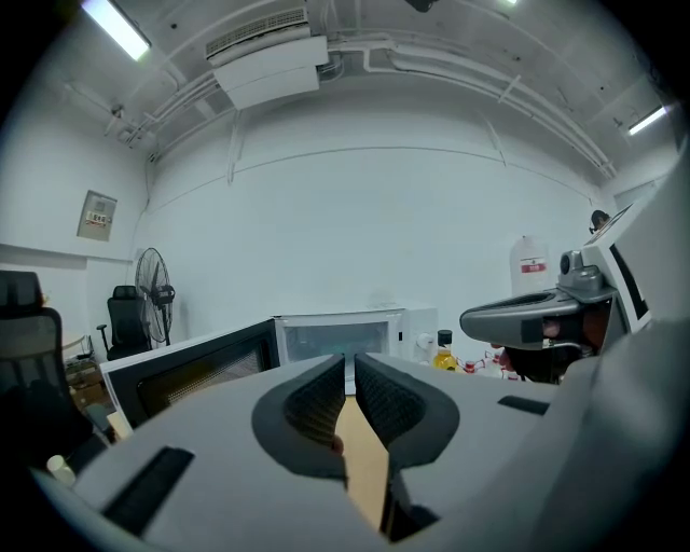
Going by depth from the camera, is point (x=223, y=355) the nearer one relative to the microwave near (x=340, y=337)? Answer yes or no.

Yes.

